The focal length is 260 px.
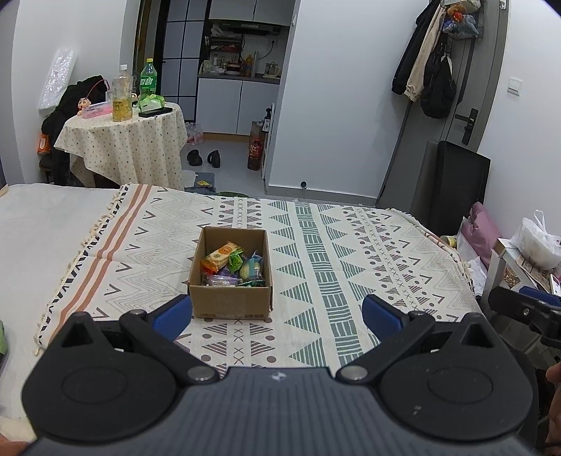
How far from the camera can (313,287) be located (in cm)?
62.5

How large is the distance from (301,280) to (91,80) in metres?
1.691

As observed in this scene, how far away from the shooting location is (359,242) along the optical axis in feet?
2.653

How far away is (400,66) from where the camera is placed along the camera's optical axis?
131.4 cm

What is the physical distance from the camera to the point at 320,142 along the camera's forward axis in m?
1.754

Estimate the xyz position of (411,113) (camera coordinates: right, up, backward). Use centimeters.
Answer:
(97.2, 87.4, -157.5)

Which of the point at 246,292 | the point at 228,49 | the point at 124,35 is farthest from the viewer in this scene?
the point at 228,49

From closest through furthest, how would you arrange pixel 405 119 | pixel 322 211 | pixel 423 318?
pixel 423 318 → pixel 322 211 → pixel 405 119

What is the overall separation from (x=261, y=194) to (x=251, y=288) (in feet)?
5.030

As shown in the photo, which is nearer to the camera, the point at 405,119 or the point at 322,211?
the point at 322,211

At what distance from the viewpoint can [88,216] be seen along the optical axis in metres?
0.701

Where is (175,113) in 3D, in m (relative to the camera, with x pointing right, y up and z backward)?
(-0.435, 0.515, -0.969)

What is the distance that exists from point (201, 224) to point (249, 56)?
282.1 cm

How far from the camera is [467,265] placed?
74.0cm

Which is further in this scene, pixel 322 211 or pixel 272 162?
pixel 272 162

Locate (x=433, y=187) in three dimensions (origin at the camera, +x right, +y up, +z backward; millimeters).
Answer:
(658, 197, -951)

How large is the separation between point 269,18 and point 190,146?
5.515 ft

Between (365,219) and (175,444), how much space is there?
37.90 inches

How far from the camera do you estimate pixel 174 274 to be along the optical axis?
0.584 meters

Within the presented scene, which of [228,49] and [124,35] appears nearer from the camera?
[124,35]

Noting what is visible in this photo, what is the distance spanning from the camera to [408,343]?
71mm

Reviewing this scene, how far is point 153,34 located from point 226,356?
3.602m

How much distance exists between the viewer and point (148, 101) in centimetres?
87.8
